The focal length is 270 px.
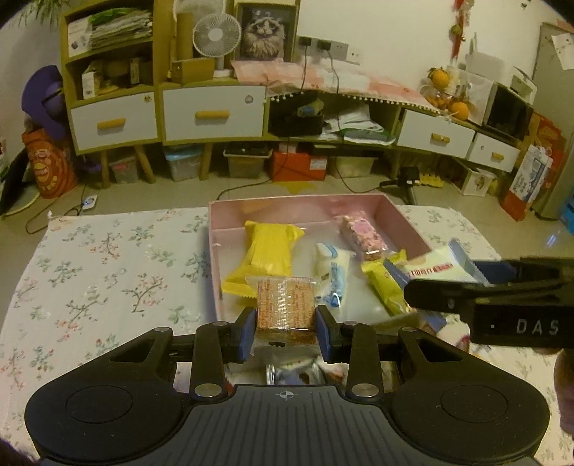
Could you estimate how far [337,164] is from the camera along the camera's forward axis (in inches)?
42.85

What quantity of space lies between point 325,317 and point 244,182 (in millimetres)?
991

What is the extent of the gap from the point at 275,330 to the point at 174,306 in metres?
0.165

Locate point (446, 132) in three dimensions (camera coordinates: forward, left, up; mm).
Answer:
(985, -724, 529)

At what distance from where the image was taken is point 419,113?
0.915 meters

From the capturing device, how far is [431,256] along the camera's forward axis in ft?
0.611

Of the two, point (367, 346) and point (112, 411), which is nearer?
point (112, 411)

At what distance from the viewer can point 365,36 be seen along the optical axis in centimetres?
90.5

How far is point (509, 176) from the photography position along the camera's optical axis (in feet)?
3.956

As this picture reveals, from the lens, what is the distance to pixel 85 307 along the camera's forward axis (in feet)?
0.770

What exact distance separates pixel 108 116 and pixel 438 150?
4.566 feet

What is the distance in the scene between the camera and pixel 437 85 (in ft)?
3.335

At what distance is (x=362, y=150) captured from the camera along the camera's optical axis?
42.16 inches

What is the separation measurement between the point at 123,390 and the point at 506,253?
1.369 meters

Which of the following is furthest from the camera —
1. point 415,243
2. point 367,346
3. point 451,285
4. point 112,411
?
point 415,243

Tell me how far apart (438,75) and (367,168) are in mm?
658

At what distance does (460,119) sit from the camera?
3.341 feet

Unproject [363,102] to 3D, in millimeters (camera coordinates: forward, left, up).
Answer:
(968, -312, 605)

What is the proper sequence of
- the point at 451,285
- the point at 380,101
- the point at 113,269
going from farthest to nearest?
the point at 380,101 > the point at 113,269 > the point at 451,285

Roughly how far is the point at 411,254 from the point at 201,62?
87.6 cm

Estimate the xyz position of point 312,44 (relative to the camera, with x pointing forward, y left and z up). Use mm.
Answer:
(909, -106, 875)

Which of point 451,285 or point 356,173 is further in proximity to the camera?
point 356,173

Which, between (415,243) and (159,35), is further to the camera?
(159,35)
